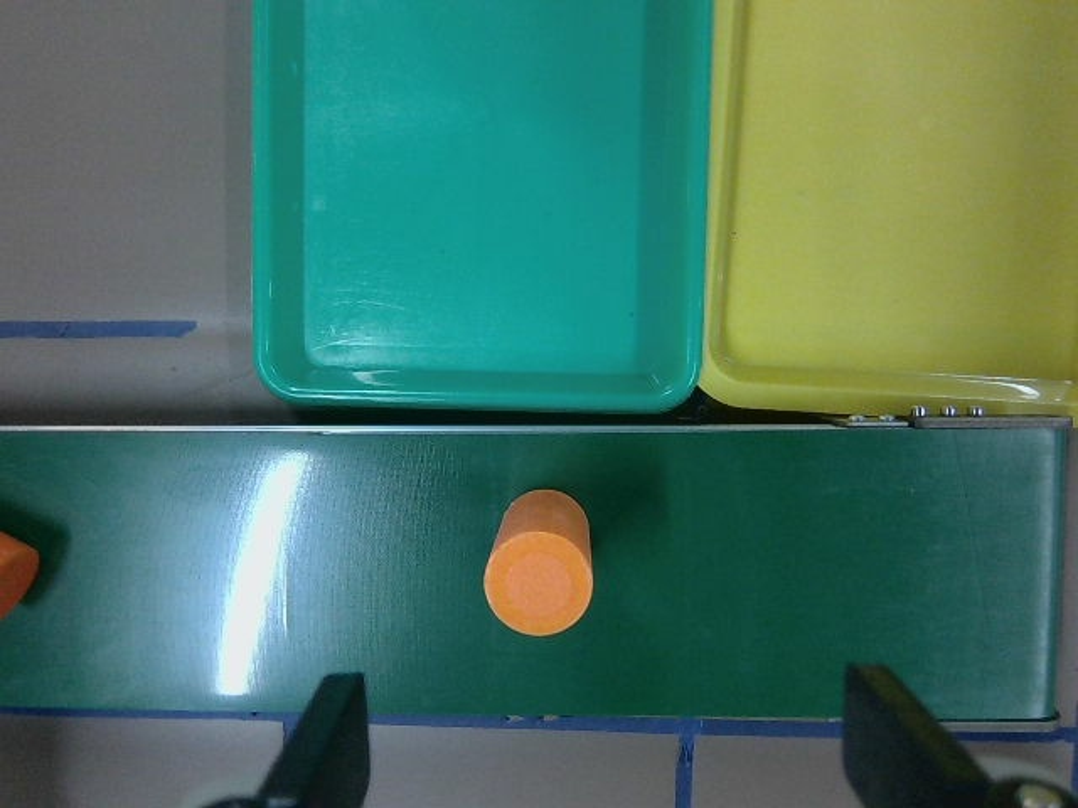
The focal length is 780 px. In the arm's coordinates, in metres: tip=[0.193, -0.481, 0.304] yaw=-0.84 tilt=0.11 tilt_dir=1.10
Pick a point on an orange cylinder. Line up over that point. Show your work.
Orange cylinder: pixel (536, 581)
Going straight down, the gripper lands at: (588, 533)
Gap right in the image: about -0.021 m
Gap up in the image: about -0.013 m
Image right, in the arm's axes = (cos(yaw), sin(yaw)) = (cos(-0.84), sin(-0.84)) = (0.667, -0.745)
Image up, in the arm's axes = (-sin(yaw), cos(yaw)) = (0.745, 0.667)
Move = gap right * image right + gap up * image up = -0.021 * (0.667, -0.745) + (-0.013) * (0.745, 0.667) = (-0.024, 0.007) m
New position = tip + move = (0.193, -0.481) + (-0.024, 0.007) = (0.169, -0.474) m
Distance to move = sqrt((-0.024)^2 + 0.007^2) = 0.025 m
Lined up to begin with (within 0.02 m)? 0.025 >= 0.02, so no
